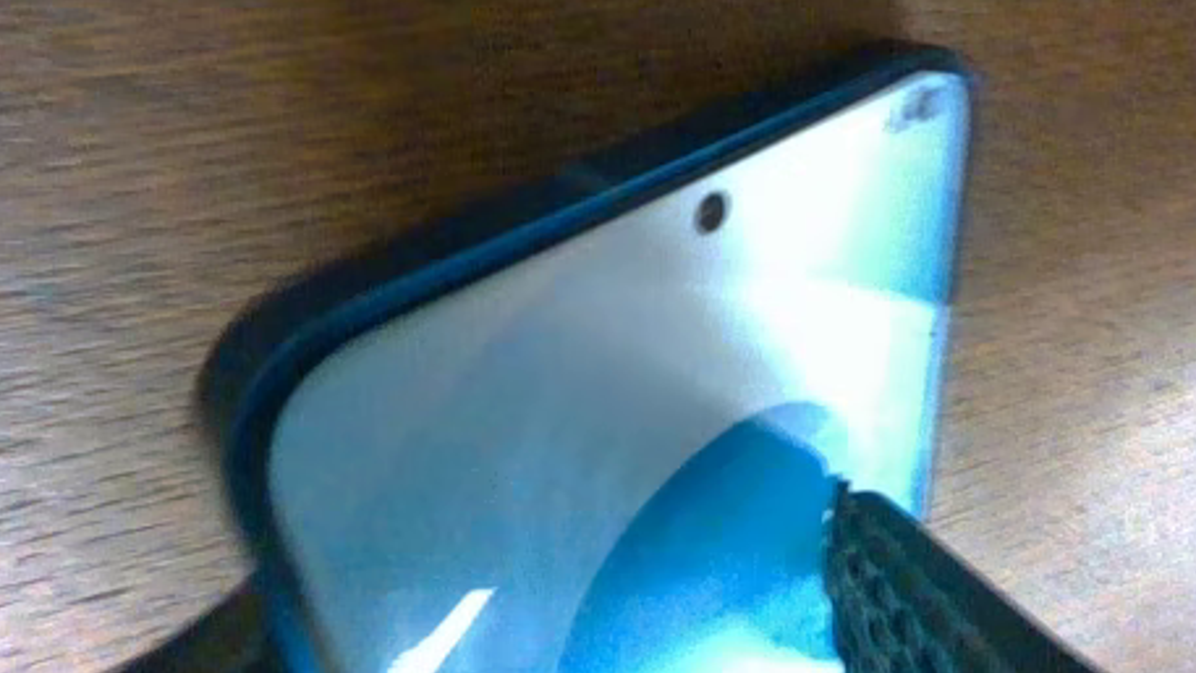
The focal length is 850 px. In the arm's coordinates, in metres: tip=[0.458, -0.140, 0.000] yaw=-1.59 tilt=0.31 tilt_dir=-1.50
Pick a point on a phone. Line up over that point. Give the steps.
Phone: at (548, 409)
Spot straight below the gripper: (631, 530)
Offset right in the picture ~ -0.010 m
Offset up in the picture ~ 0.023 m
Picture right, in the arm's axes = (cos(yaw), sin(yaw)) = (cos(-1.59), sin(-1.59)) = (-0.019, -1.000)
Picture up, in the arm's axes = (-sin(yaw), cos(yaw)) = (1.000, -0.019)
Move = offset right * picture right + offset up * picture up = -0.010 * (-0.019, -1.000) + 0.023 * (1.000, -0.019) = (0.023, 0.010) m
New position = tip + move = (0.458, -0.140) + (0.023, 0.010) = (0.481, -0.130) m
Length of the move = sqrt(0.023**2 + 0.010**2) = 0.025 m
Lined up already (within 0.02 m)? 0.025 >= 0.02, so no
